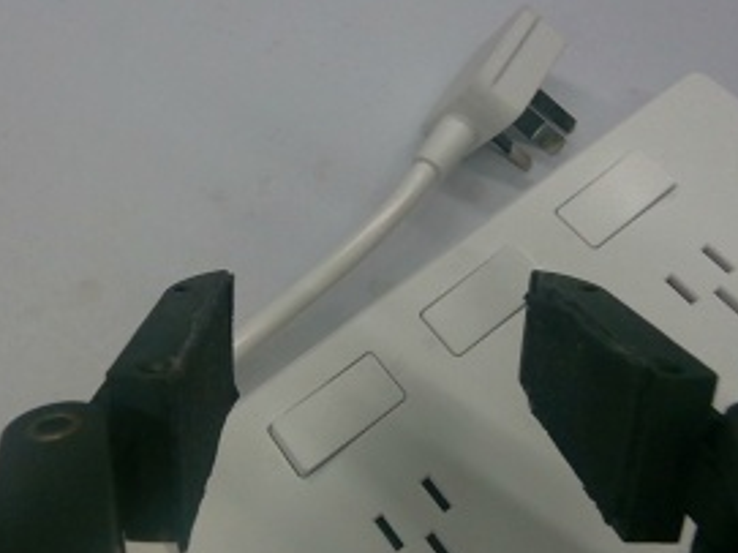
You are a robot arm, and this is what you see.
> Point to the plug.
505,69
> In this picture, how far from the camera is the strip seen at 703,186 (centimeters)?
~15.4 cm
